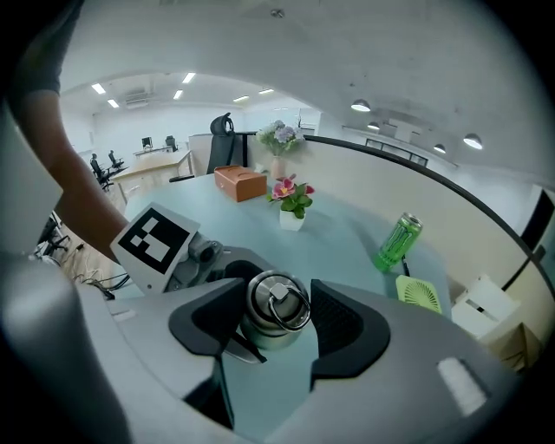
Q1. Of the spot at [193, 128] and the spot at [204, 173], which is a longer way from the camera? Tell me briefly.
A1. Farther: the spot at [193, 128]

Q2. Which is farther from the spot the photo was taken from, the spot at [362, 176] or the spot at [199, 187]? Tell me briefly.
A2. The spot at [199, 187], it's more distant.

Q3. Tell me if the spot at [173, 116] is farther away than the spot at [290, 211].
A3. Yes

Q4. What is the distance between the camera and the spot at [225, 108]? Round it. Tell me briefly.
A4. About 5.7 m.

Q5. Checking: how far is the spot at [173, 116] from the spot at [362, 176]? Round it. Tell me briefly.
A5. Just about 8.1 m.

